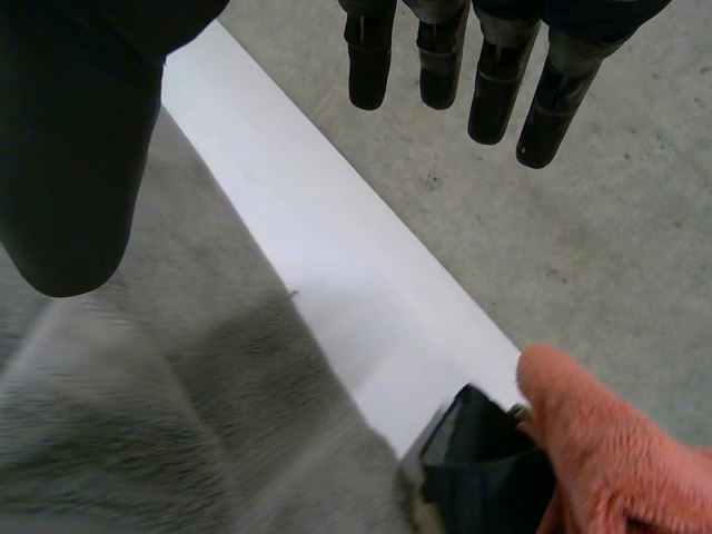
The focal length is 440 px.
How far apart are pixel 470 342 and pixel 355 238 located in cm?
18.5

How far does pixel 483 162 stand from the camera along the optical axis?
0.589 metres

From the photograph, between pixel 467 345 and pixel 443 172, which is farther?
pixel 443 172

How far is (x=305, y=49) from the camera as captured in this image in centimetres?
67.0

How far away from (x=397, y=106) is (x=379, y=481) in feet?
1.643

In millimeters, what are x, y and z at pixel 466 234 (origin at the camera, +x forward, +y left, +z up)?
(619, -161, 41)

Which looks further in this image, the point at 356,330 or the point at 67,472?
the point at 356,330

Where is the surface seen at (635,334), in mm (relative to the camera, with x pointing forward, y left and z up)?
(550, -359, -90)

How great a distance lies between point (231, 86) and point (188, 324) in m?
0.408

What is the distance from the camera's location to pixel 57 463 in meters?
0.183

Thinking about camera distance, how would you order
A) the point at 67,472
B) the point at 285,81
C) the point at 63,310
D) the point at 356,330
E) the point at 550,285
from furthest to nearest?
the point at 285,81 > the point at 550,285 > the point at 356,330 > the point at 63,310 > the point at 67,472

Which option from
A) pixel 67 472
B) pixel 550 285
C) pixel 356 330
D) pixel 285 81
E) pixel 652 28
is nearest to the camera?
pixel 67 472

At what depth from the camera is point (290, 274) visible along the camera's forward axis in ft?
1.236

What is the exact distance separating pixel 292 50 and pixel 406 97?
207 mm

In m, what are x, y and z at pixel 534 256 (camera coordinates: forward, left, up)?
(0.585, -0.244, 0.009)

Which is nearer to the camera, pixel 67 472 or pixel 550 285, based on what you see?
pixel 67 472

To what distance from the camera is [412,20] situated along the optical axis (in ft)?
1.939

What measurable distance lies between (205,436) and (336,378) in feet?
0.382

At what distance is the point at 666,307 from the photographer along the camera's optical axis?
529mm

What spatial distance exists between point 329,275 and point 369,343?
0.076 m

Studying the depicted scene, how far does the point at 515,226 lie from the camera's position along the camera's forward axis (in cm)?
58.8

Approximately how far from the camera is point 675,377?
540 mm

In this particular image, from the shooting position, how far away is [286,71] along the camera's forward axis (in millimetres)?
691
